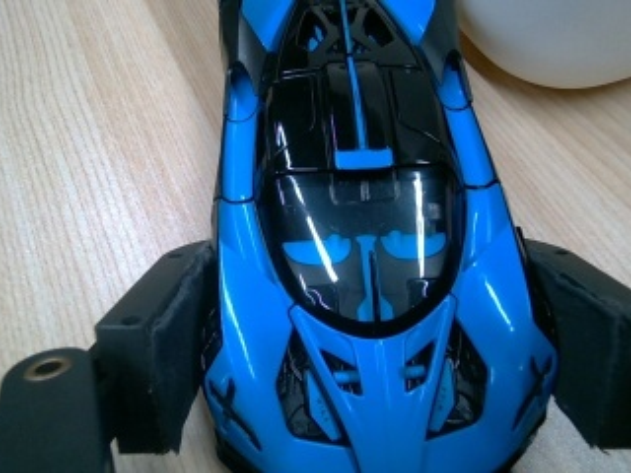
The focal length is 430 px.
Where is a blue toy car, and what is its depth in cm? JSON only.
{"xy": [379, 357], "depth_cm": 6.9}
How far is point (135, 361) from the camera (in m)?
0.061
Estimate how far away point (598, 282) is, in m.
0.071
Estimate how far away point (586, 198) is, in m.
0.122
